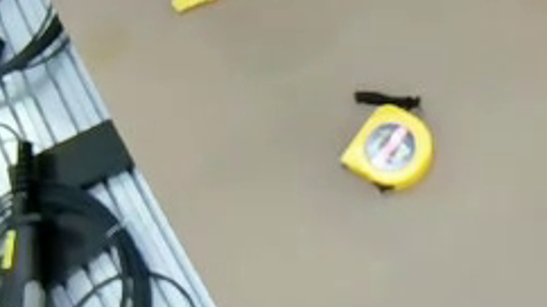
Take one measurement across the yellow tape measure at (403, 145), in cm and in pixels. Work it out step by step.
Actual size ≈ 6.1 cm
Edges: (357, 133), (433, 153)
Apparent size = sqrt((433 - 357)^2 + (153 - 133)^2) = 79 px
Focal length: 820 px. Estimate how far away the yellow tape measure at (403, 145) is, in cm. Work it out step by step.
Depth = focal length * actual size / apparent size = 820 * 6.1 / 79 = 63.3 cm
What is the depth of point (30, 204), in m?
0.794
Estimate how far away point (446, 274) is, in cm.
60.0
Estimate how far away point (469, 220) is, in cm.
61.1
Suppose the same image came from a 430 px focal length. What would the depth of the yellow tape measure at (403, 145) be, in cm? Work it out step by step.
Depth = focal length * actual size / apparent size = 430 * 6.1 / 79 = 33.2 cm
